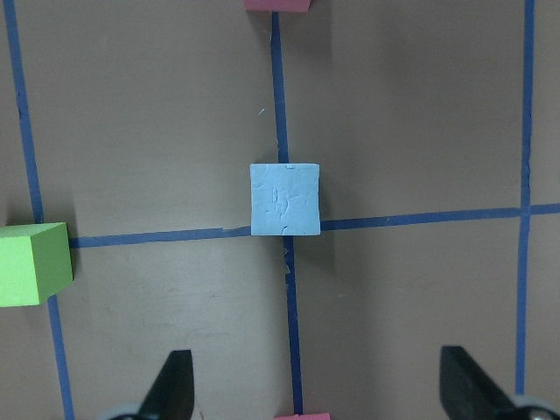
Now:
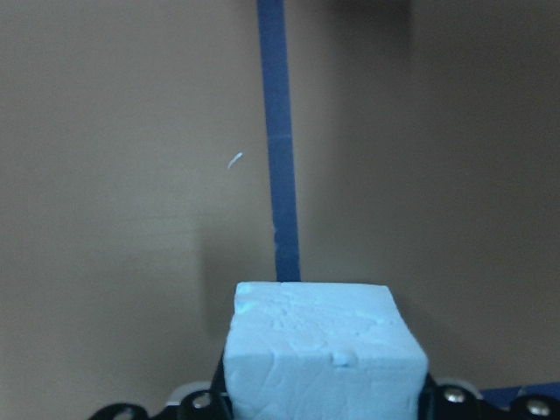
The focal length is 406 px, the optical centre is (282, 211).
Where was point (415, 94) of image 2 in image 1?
[337, 85]
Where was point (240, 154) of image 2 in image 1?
[263, 109]
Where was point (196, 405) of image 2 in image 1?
on the gripper
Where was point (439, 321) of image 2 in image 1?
[351, 187]
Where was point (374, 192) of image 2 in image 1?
[321, 128]
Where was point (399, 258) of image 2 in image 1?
[332, 157]
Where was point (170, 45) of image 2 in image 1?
[234, 64]
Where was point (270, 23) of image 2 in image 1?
[276, 55]
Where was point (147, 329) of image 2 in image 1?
[220, 189]
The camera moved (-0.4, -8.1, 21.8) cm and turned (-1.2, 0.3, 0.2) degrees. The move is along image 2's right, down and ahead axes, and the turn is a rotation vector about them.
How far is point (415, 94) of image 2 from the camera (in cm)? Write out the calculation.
Match in image 1: (337, 85)
Lens distortion: small
Without the rotation = (337, 85) rotated by (1.2, -0.3, -0.2) degrees = (335, 76)
Disparity in x = 335 - 415 = -80 px
Pixels from centre = 335 - 282 = 53 px
Depth = (focal length * move right - pixels from centre * move ahead) / disparity = (406 * (-0.4) - 53 * 21.8) / (-80) = (-162.4 - 1155.4) / (-80) = -1317.8 / (-80) = 16.5 cm
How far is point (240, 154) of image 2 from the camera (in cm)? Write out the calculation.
Match in image 1: (263, 109)
Lens distortion: small
Without the rotation = (263, 109) rotated by (1.2, -0.3, -0.2) degrees = (260, 100)
Disparity in y = 100 - 154 = -54 px
Pixels from centre = 100 - 211 = -111 px
Depth = (focal length * move down - pixels from centre * move ahead) / disparity = (406 * (-8.1) - (-111) * 21.8) / (-54) = (-3288.6 - (-2419.8)) / (-54) = -868.8 / (-54) = 16.1 cm
